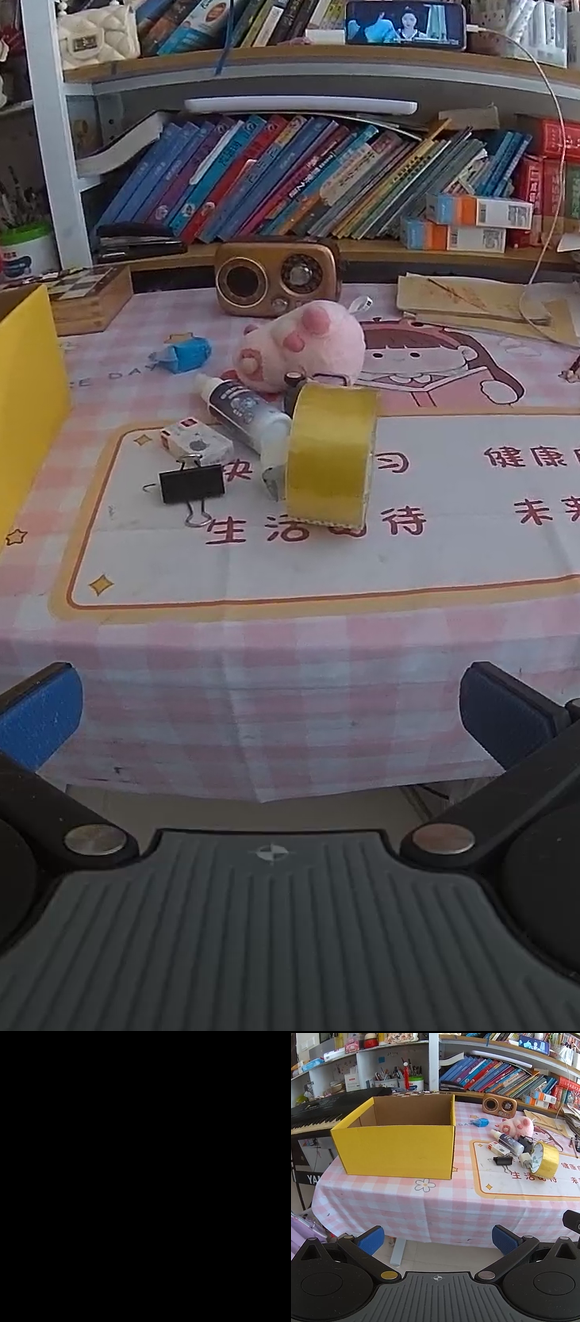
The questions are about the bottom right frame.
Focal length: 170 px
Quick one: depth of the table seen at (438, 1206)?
About 312 mm.

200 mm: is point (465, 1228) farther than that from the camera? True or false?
True.

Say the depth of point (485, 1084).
About 725 mm.

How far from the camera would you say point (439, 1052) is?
About 779 mm.

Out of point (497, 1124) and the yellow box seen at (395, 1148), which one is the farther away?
Point (497, 1124).

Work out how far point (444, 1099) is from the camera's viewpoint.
About 417 mm.

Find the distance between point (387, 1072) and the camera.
About 840 mm.

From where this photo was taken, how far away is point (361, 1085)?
About 780 mm.

